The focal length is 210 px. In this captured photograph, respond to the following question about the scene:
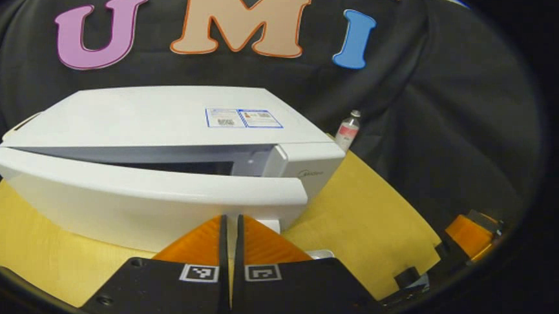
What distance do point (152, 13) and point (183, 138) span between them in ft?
1.437

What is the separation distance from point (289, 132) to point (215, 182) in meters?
0.115

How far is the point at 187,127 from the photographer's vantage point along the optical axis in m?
0.192

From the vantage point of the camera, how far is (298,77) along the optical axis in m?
0.580

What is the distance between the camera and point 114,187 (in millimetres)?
110

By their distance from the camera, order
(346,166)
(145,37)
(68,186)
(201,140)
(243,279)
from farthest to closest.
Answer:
(346,166) > (145,37) > (201,140) > (68,186) > (243,279)

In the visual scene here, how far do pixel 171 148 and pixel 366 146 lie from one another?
886mm

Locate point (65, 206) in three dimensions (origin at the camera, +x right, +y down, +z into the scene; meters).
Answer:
(-0.199, 0.063, 0.111)

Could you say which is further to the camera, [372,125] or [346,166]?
[372,125]

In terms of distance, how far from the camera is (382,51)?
55.3cm

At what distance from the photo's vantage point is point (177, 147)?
0.165 m

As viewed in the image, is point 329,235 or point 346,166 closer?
point 329,235

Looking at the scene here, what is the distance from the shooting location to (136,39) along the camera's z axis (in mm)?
332

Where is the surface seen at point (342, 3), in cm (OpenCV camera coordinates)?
(22.6, -49.4, 42.5)

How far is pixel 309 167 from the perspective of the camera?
20.8cm

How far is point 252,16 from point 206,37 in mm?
136

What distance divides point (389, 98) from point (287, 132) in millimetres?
675

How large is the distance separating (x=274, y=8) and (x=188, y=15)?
0.737ft

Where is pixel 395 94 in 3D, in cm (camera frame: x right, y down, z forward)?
(47.2, -26.1, 69.0)

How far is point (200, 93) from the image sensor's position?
0.294 metres

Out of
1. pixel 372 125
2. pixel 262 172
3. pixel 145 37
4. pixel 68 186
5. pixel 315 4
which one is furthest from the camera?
pixel 372 125

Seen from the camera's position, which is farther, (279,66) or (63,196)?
(279,66)

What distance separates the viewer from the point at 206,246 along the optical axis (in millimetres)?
94
